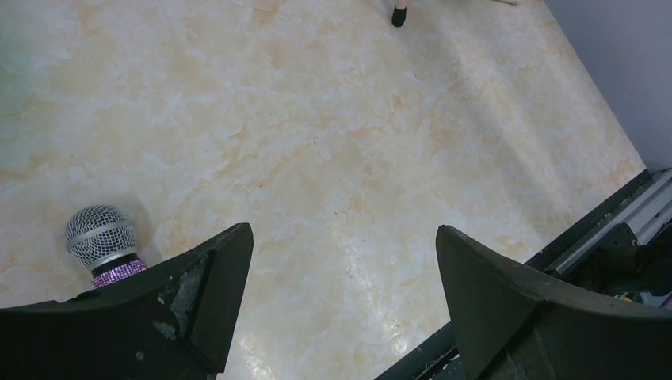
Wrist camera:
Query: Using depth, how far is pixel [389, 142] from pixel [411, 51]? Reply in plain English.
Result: approx 15.9 cm
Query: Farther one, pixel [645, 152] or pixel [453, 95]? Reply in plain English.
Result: That's pixel [645, 152].
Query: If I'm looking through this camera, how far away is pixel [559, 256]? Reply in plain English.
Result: Pixel [559, 256] sits about 49.6 cm away.
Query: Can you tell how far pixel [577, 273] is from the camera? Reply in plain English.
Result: I'd estimate 48.7 cm.
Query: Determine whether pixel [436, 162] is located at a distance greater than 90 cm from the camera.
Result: No
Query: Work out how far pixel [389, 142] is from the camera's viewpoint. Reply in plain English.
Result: Pixel [389, 142] sits about 44.8 cm away.
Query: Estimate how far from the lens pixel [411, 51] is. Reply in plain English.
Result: Estimated at 50.4 cm.
